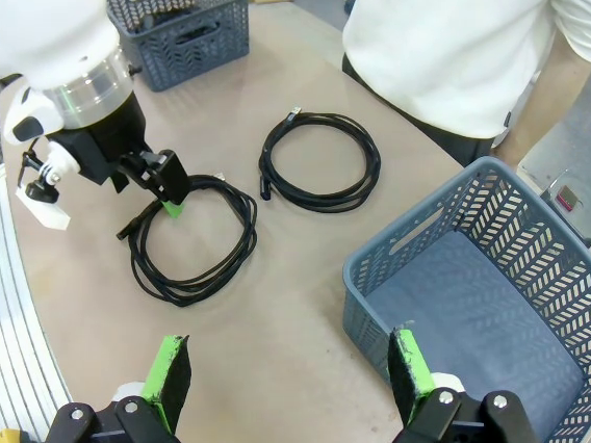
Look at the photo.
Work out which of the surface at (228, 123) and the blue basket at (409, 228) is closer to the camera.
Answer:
The blue basket at (409, 228)
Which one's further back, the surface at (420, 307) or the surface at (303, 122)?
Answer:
The surface at (303, 122)
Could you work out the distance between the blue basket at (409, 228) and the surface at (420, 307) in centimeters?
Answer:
11.3 cm
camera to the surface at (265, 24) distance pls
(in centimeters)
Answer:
72.7 cm
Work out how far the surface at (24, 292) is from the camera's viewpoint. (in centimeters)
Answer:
55.8 cm
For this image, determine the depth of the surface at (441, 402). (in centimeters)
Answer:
8.7 cm
